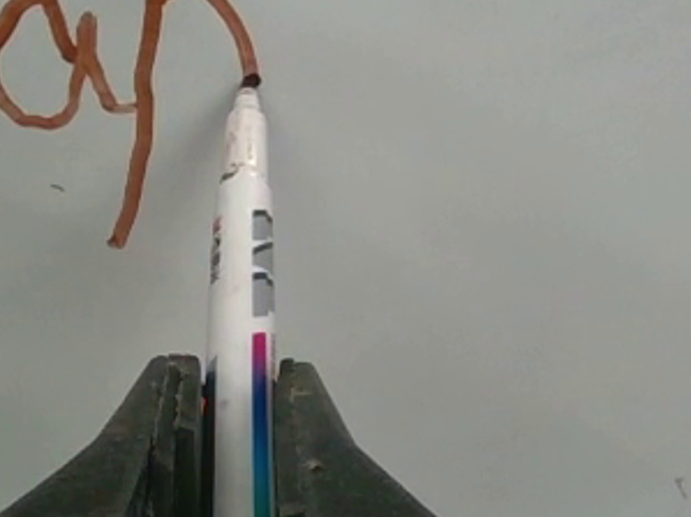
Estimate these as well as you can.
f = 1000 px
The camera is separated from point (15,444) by 9.6 in.
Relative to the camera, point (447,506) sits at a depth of 11.2 in.
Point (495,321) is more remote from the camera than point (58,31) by 2.3 in.
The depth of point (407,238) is 9.0 in.
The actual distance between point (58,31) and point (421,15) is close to 2.8 in.
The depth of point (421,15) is 7.8 in.
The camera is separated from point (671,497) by 11.7 in.
